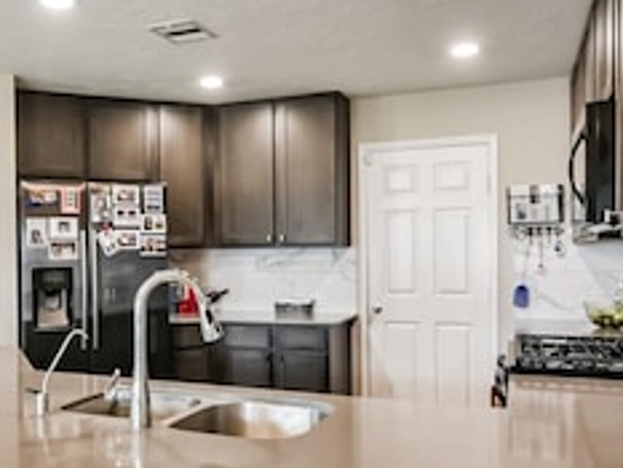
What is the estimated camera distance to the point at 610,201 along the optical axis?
2358 mm

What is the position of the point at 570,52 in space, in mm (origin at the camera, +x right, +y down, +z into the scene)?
(1298, -932, 4007)

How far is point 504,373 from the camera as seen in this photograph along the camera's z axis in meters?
3.52

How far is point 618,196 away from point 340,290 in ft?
9.87

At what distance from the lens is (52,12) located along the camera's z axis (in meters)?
3.00

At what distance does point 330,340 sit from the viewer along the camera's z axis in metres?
4.69

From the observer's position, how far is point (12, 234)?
408 centimetres

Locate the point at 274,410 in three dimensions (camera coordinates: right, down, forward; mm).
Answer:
(-113, 480, 2002)

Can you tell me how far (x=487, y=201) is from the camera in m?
4.82

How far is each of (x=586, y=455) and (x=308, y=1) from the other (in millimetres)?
2106

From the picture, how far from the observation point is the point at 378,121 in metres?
5.04

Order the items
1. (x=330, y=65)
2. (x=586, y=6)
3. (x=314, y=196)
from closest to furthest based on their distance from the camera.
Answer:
(x=586, y=6) → (x=330, y=65) → (x=314, y=196)

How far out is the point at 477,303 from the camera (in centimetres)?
481

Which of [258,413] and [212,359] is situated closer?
[258,413]

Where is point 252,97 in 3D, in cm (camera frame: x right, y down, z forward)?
(-42, -91, 492)

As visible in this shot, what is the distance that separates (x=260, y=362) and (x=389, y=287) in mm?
991

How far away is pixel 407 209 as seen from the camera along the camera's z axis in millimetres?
4976

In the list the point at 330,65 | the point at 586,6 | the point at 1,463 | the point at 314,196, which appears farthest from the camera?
the point at 314,196

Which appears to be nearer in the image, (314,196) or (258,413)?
(258,413)

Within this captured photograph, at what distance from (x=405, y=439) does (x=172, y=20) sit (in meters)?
2.23

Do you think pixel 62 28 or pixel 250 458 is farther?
pixel 62 28

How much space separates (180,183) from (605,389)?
2.96m

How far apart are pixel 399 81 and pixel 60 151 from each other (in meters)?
2.13
